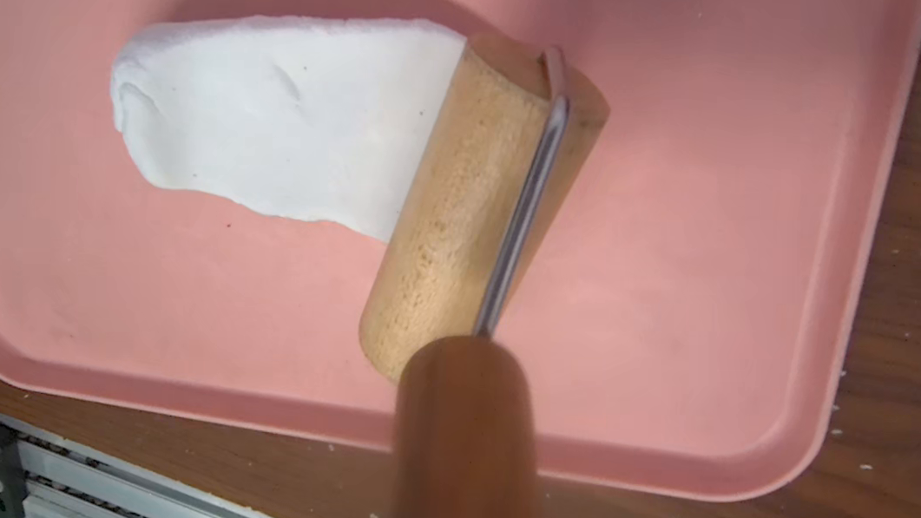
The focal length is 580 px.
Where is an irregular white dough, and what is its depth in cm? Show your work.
Location: (275, 113)
Endpoints: (254, 210), (297, 17)
Size in pixels = √((297 - 254)² + (210 - 17)²) = 198 px
True size ≈ 6.8 cm
Depth = focal length × true size / size in pixels = 580 × 6.8 / 198 = 19.9 cm
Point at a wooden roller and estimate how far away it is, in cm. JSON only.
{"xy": [472, 170], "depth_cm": 12.9}
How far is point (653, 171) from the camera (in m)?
0.187
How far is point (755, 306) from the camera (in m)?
0.194
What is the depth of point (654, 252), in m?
0.196
